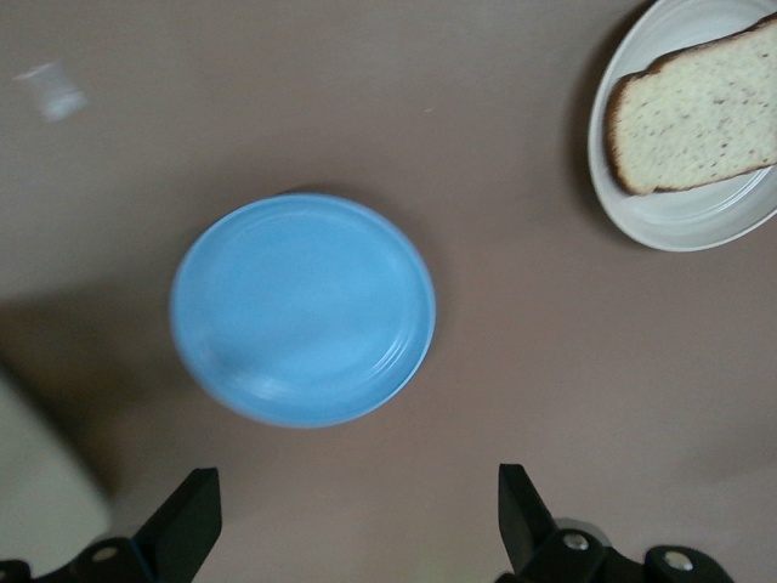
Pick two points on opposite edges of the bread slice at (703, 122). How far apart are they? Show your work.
Real span ≈ 10.3 cm
Edge pixels: (681, 50), (721, 179)
Span in pixels = √((721 − 681)² + (179 − 50)²) = 135 px
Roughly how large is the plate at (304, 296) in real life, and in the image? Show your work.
Real span ≈ 20.1 cm
Edge pixels: (171, 310), (434, 310)
Span in pixels = 434 − 171 = 263 px
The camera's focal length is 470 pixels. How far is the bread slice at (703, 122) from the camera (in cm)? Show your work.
Depth = focal length × real span ÷ span in pixels = 470 × 10.3 ÷ 135 = 35.9 cm
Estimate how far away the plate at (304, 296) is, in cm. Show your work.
Depth = focal length × real span ÷ span in pixels = 470 × 20.1 ÷ 263 = 35.9 cm
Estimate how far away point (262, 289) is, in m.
0.368
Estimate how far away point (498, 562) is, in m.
0.545
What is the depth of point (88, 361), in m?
0.384
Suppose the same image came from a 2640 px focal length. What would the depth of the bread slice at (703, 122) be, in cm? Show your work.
Depth = focal length × real span ÷ span in pixels = 2640 × 10.3 ÷ 135 = 201.4 cm
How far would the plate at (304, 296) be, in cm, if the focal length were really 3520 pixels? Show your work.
Depth = focal length × real span ÷ span in pixels = 3520 × 20.1 ÷ 263 = 269.0 cm
